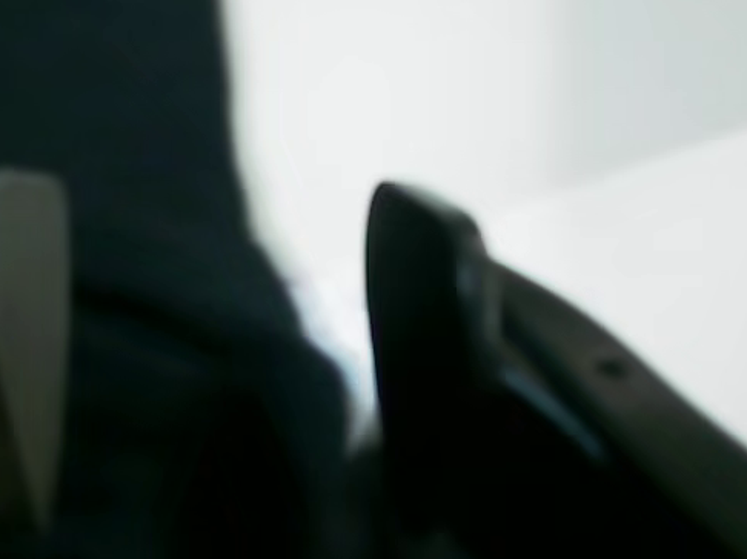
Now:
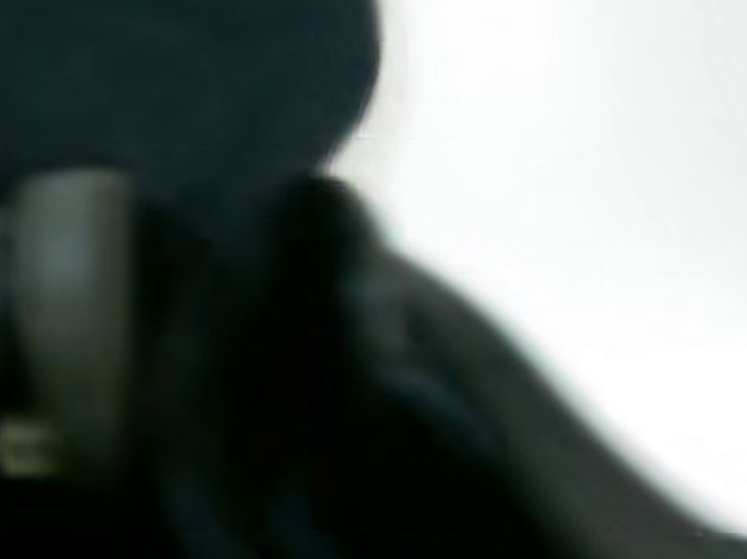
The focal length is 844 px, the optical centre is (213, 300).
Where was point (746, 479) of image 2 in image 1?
hidden
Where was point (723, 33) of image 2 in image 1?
[471, 53]
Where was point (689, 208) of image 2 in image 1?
[453, 147]
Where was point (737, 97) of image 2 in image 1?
[479, 89]
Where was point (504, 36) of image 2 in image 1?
[350, 40]
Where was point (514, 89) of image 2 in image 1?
[355, 70]
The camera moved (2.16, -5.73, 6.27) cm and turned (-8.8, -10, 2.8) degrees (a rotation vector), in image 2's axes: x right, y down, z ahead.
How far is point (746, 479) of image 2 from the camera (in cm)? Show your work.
In image 1: hidden, so can't triangulate
Depth by eye ≈ 11.7 cm
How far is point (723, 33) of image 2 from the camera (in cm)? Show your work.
In image 1: (471, 53)
Lens distortion: small
Without the rotation = (471, 53) rotated by (8.8, 10, -2.8) degrees = (648, -139)
Shift in y = -139 - 33 = -172 px
Pixels from centre = -139 - 300 = -439 px
Depth = (focal length · move down - pixels from centre · move ahead) / shift = (844 · (-5.73) - (-439) · 6.27) / (-172) = (-4836.12 - (-2752.53)) / (-172) = -2083.59 / (-172) = 12.1 cm
